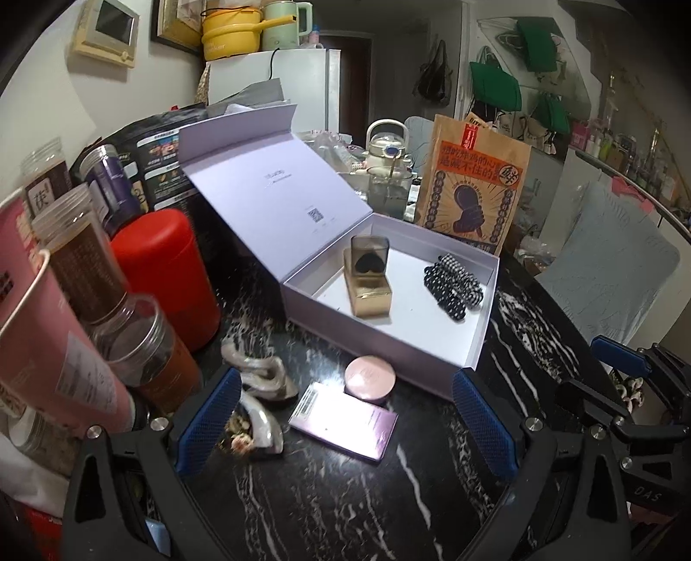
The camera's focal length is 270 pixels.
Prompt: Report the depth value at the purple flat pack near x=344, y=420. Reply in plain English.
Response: Approximately 8.6 inches.

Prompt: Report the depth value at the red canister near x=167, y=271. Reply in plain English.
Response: Approximately 8.3 inches.

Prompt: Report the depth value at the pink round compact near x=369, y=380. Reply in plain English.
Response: Approximately 9.7 inches.

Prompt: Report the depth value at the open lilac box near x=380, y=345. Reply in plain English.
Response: Approximately 10.2 inches.

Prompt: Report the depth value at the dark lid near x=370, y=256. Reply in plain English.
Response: Approximately 12.0 inches.

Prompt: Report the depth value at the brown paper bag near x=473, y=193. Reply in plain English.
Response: Approximately 13.8 inches.

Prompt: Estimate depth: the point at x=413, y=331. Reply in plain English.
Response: Close to 12.4 inches.

